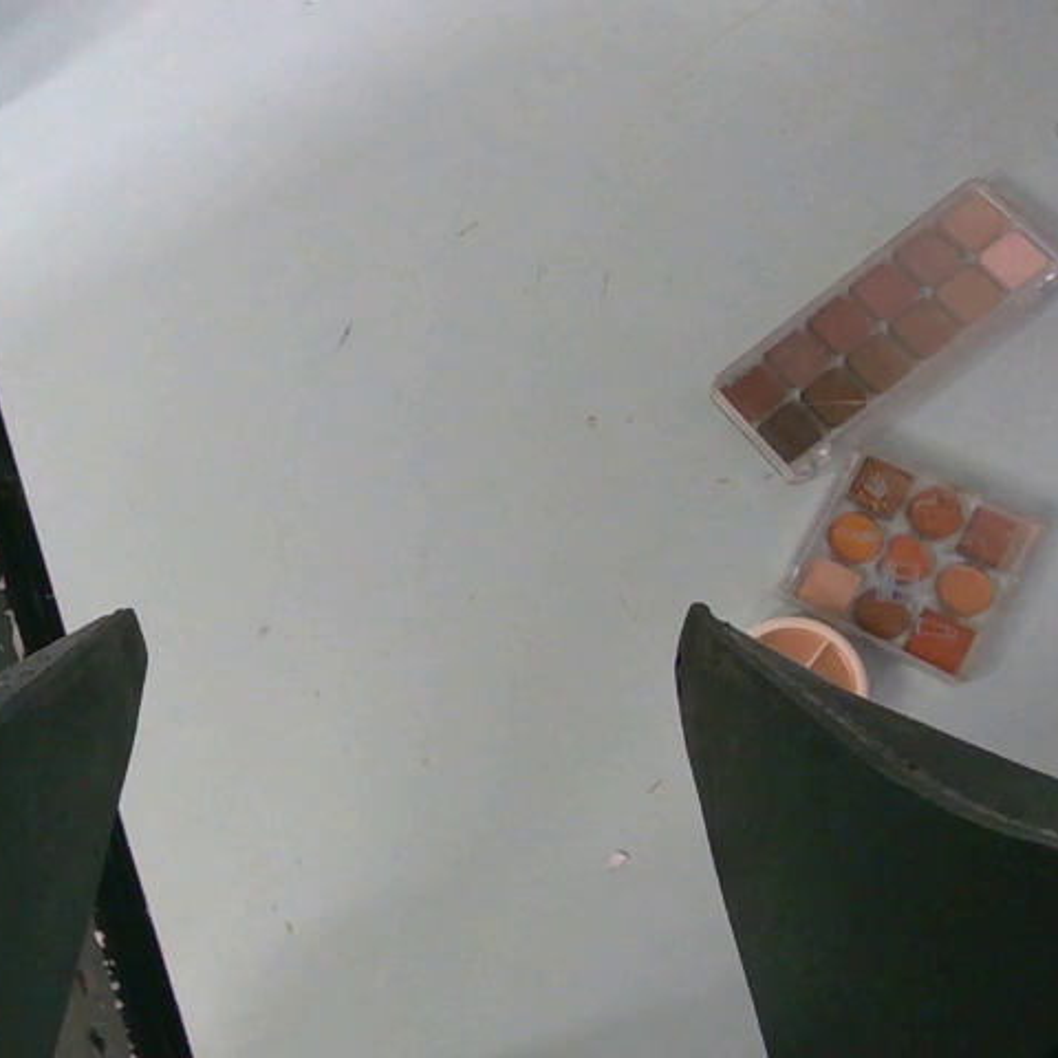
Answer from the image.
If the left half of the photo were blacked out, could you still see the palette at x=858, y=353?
yes
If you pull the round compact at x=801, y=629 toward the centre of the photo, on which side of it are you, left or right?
left
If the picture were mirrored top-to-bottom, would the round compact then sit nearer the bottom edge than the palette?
no
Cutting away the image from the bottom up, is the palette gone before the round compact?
no
